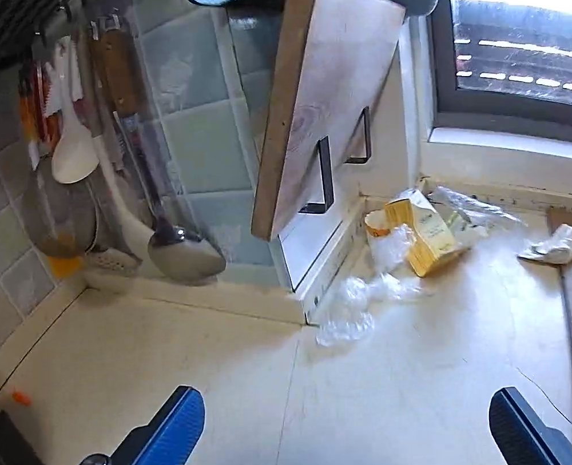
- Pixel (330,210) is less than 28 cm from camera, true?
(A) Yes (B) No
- B
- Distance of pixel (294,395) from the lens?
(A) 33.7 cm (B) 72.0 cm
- A
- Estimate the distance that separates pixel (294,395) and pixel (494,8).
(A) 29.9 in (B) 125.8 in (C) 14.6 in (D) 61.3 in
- A
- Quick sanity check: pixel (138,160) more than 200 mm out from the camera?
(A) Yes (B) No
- A
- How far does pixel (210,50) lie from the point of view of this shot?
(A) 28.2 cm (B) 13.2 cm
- A
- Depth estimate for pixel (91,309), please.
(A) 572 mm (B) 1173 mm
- A
